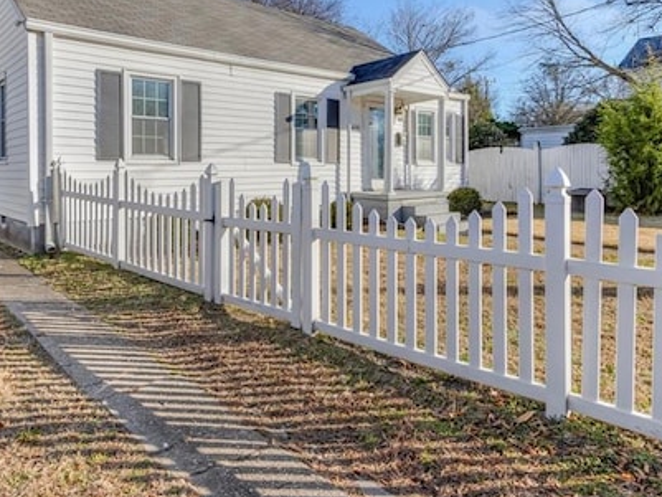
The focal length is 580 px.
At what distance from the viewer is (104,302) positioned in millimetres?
5702

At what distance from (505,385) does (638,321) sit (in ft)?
6.75

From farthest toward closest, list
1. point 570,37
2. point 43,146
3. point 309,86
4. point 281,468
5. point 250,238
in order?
point 570,37 > point 309,86 > point 43,146 > point 250,238 > point 281,468

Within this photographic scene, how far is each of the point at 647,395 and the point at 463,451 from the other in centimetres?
129

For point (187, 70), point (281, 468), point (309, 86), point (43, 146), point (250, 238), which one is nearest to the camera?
point (281, 468)

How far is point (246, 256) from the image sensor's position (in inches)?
203

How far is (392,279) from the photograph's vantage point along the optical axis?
3.88 m

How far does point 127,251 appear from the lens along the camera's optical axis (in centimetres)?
703

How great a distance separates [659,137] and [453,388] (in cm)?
1280

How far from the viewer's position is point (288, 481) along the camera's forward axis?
256 centimetres

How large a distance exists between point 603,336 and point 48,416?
150 inches

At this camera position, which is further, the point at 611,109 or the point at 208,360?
the point at 611,109

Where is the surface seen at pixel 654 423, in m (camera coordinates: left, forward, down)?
(-1.48, 2.78, 0.80)

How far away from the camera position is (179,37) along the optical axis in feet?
33.8

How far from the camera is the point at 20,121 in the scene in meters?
8.76

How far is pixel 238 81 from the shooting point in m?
11.0

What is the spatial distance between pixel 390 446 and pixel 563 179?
166 cm

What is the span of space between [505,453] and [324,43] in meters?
13.0

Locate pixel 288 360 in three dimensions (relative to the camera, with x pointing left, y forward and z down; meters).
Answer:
(0.30, 4.05, 0.78)

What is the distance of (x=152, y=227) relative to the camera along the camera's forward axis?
6.47 metres

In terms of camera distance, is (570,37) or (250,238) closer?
(250,238)

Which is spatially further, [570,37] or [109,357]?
[570,37]

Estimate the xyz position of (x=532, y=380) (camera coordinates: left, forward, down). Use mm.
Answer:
(-1078, 3209, 705)
